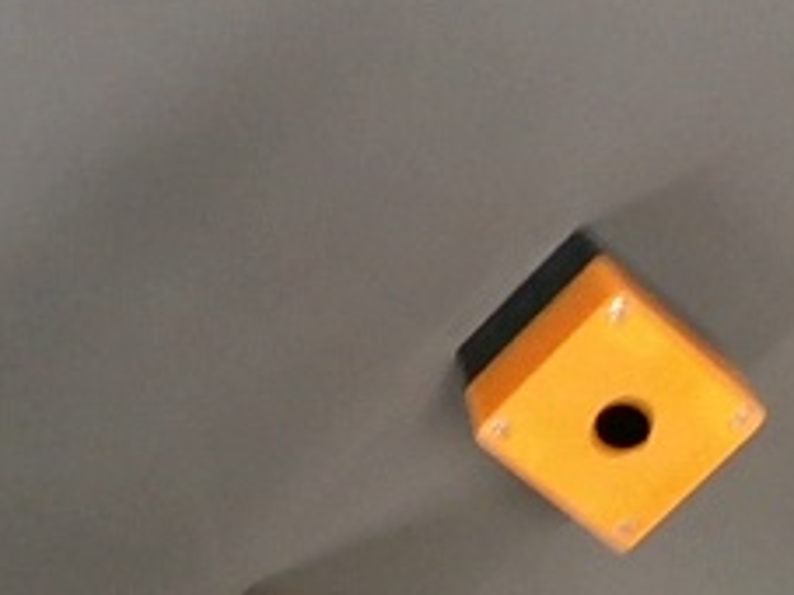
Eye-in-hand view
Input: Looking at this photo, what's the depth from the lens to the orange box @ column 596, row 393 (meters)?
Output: 0.466 m
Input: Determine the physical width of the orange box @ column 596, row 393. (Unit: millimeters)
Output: 96 mm
